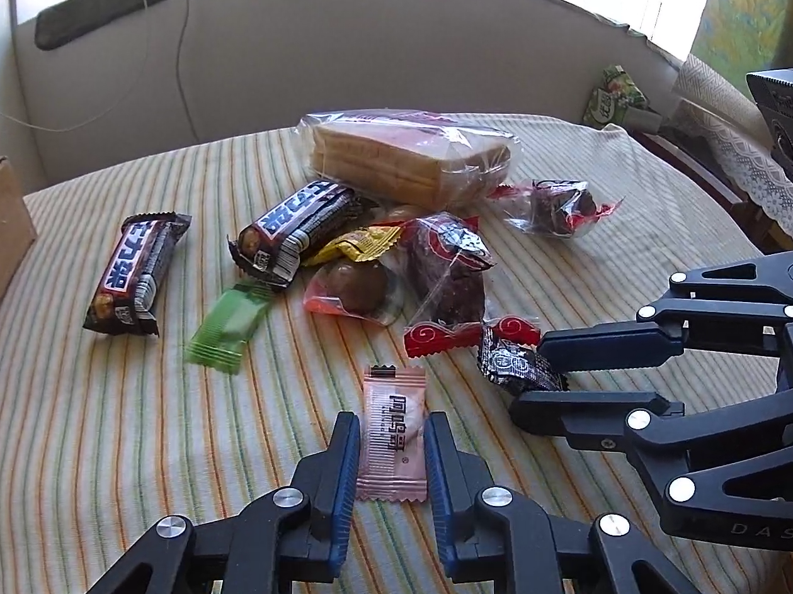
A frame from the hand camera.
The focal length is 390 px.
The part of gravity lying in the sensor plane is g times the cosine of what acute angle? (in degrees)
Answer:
45
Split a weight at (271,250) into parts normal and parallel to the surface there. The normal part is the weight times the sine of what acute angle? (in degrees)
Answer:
54
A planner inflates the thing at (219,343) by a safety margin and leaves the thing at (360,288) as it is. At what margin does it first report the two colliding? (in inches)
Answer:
0.9
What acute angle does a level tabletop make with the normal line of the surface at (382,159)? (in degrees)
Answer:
9
